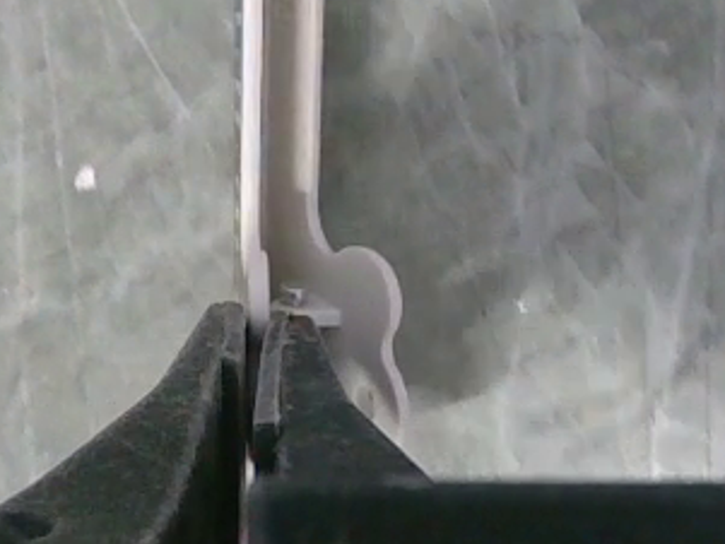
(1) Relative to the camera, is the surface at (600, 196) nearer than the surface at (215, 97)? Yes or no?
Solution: yes
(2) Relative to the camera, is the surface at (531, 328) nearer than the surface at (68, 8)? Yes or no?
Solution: yes
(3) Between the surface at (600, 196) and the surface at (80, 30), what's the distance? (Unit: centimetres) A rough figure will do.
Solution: 10 cm
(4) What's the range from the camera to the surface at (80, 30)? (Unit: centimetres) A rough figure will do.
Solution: 19 cm
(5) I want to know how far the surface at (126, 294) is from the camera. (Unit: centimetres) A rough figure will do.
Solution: 20 cm
